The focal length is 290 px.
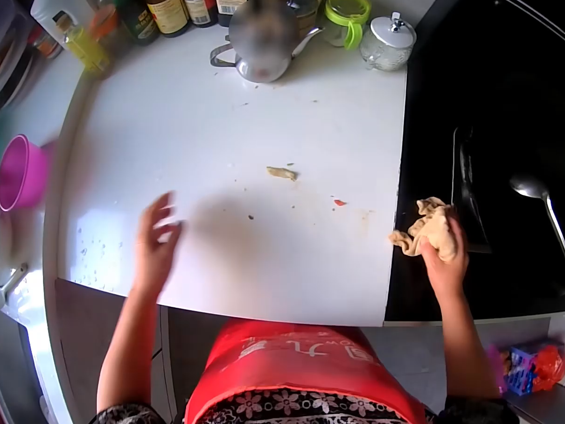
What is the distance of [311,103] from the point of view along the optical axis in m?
0.485

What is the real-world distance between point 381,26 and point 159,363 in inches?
53.90

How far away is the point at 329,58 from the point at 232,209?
330mm

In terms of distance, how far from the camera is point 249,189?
475 mm

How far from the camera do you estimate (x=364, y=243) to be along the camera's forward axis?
18.23 inches

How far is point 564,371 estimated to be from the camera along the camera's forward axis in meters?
0.909

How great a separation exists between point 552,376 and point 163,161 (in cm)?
209.2

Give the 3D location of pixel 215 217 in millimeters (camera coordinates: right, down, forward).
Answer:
(-112, 7, 470)

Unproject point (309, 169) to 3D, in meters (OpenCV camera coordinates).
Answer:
(0.044, -0.071, 0.478)

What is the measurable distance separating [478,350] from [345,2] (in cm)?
62.8

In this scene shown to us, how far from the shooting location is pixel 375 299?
45.1 centimetres

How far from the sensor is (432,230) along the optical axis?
40.7cm

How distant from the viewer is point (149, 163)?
48.3 cm

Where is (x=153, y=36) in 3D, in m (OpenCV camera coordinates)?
(-0.307, -0.370, 0.492)

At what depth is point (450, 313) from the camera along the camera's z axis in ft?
1.195

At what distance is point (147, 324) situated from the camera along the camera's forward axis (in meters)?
0.340
